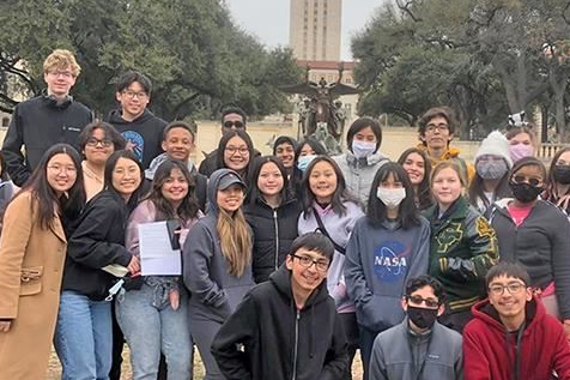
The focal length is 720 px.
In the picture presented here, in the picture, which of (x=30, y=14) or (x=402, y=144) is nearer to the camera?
(x=30, y=14)

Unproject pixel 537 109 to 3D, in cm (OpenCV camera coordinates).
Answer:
(1952, -622, 5464)

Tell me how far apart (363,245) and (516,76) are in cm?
3672

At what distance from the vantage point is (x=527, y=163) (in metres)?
4.22

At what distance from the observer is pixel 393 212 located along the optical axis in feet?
14.7

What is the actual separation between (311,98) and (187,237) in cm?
2336

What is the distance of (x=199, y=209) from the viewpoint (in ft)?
16.3

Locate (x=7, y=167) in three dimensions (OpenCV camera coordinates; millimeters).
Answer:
(-2057, -163, 5509)

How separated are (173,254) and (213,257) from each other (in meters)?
0.26

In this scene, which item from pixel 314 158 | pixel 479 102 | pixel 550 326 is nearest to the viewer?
pixel 550 326

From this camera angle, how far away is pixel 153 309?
467cm

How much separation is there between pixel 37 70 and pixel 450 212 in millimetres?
29003

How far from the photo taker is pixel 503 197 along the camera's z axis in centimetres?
463

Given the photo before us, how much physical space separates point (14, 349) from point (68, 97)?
7.59 feet

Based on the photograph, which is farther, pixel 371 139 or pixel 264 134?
pixel 264 134

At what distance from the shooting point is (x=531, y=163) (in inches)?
166

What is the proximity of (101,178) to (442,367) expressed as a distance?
2.61 meters

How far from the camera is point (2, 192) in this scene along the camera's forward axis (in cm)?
505

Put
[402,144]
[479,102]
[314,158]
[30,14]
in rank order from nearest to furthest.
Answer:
[314,158] → [30,14] → [402,144] → [479,102]

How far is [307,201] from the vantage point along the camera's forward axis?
491 centimetres

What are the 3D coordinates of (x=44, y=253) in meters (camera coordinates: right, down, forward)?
(-1.40, 0.38, 4.29)

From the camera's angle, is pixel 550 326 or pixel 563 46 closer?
pixel 550 326

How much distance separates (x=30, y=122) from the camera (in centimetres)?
570
